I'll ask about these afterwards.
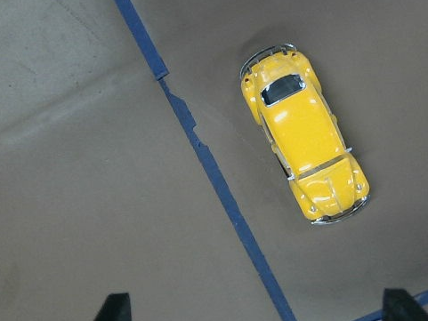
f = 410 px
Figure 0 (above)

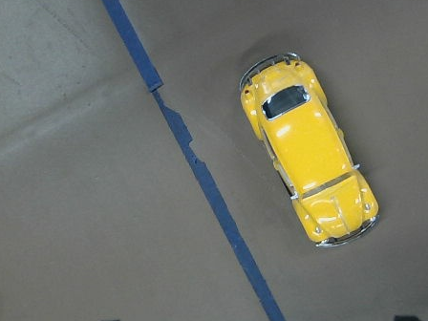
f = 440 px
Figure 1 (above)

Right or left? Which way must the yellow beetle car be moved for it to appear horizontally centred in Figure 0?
left
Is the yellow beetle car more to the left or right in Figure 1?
right
